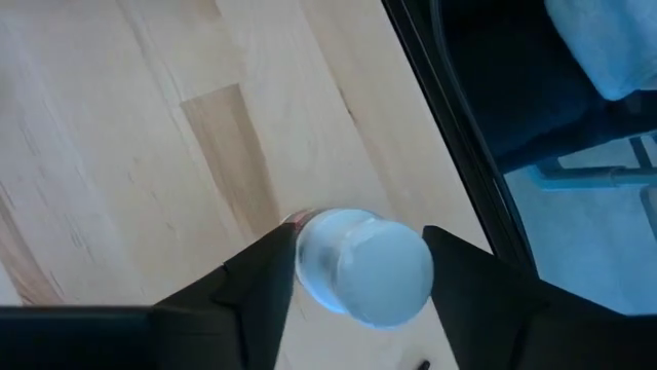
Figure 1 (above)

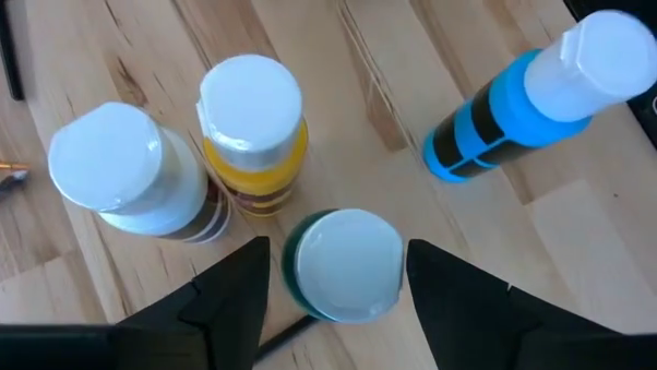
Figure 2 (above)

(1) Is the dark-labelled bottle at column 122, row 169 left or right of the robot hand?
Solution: left
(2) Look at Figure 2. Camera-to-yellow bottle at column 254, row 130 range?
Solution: 8.9 cm
